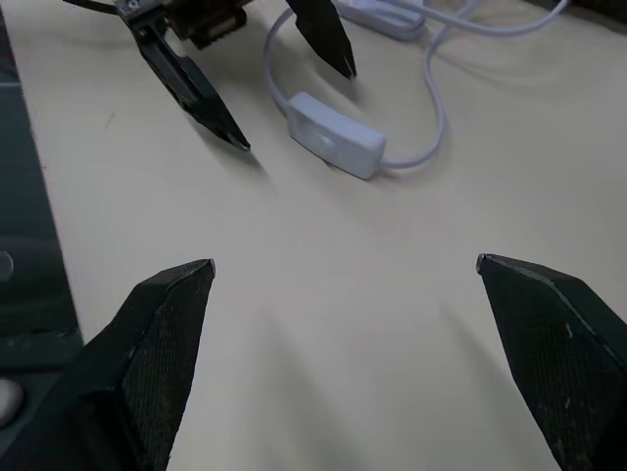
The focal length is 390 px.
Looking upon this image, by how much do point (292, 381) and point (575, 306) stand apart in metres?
0.12

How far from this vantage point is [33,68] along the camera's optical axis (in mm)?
270

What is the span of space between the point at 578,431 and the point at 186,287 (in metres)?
0.08

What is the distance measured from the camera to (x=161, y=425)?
0.220 feet

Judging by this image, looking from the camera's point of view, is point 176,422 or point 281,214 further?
point 281,214

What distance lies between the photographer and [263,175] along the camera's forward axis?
21.6 cm

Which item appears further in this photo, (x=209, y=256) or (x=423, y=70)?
(x=423, y=70)

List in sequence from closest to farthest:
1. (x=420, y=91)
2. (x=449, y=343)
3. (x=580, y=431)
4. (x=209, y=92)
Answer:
(x=580, y=431), (x=449, y=343), (x=209, y=92), (x=420, y=91)

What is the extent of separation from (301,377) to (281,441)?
0.98 inches

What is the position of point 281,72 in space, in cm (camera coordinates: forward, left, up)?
(25.4, 1.8, 10.7)

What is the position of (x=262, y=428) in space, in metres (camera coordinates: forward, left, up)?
(0.150, 0.018, -0.075)

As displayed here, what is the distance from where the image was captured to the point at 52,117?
24.6cm

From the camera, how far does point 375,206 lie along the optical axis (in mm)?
204

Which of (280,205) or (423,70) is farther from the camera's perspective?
(423,70)

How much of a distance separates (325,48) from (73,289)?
187 mm

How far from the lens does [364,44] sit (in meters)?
0.27

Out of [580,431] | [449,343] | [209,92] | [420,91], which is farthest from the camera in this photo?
[420,91]

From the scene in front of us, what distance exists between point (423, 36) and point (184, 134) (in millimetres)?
178

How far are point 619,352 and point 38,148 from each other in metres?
0.29

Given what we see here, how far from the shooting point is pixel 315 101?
0.21 metres

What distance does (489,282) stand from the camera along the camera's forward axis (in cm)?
9.8

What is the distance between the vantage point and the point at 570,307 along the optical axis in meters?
0.07

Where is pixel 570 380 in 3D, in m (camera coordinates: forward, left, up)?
(0.066, -0.045, -0.025)
